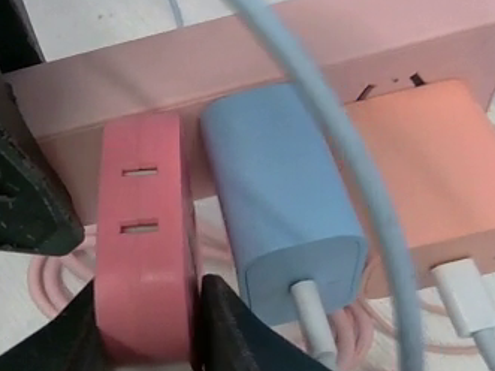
Is the orange adapter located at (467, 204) lost if only the left half of the frame is kept?
Yes

Which way would a fan aimed from the orange adapter at the blue charger push the air, left or right as seen by the camera?
Left

